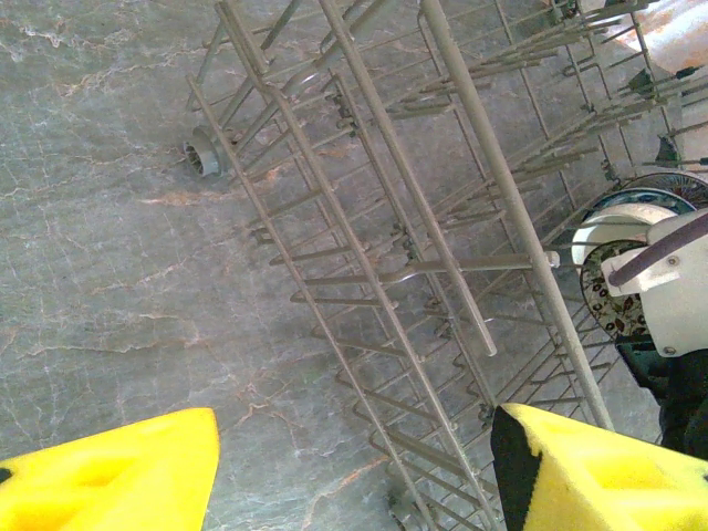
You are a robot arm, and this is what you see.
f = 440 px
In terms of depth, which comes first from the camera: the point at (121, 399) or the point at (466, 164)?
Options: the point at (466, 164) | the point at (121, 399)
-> the point at (121, 399)
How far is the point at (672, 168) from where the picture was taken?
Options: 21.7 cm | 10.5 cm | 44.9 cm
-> 44.9 cm
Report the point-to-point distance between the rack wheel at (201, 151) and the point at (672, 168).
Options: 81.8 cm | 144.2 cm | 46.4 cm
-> 46.4 cm
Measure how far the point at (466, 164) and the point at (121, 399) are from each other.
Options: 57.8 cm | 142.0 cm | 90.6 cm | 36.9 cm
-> 36.9 cm
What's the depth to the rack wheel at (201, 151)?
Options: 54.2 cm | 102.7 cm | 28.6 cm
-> 28.6 cm
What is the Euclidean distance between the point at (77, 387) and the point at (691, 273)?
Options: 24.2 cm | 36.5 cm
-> 36.5 cm
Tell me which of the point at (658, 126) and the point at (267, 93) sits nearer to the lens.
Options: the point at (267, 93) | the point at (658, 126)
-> the point at (267, 93)
